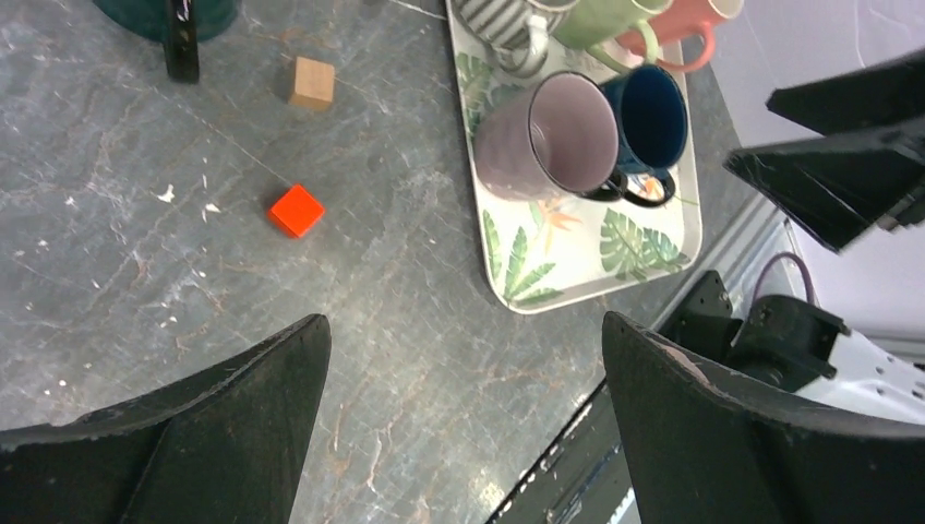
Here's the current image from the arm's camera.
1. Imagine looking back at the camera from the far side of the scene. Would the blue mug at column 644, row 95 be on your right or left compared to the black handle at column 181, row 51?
left
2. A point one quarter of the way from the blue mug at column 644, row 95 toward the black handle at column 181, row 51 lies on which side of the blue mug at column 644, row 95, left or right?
left
